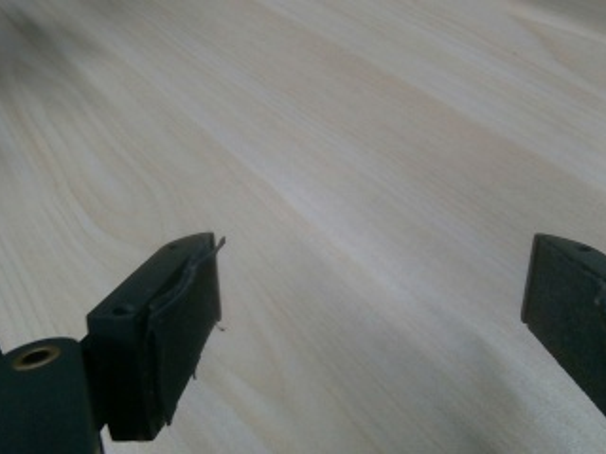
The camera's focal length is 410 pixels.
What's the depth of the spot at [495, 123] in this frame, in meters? roughly 0.163 m
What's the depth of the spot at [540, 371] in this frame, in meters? roughly 0.114 m
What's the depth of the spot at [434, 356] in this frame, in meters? roughly 0.122 m
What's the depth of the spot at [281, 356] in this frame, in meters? roughly 0.131 m
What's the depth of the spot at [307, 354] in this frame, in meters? roughly 0.130 m
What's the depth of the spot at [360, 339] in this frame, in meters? roughly 0.129 m
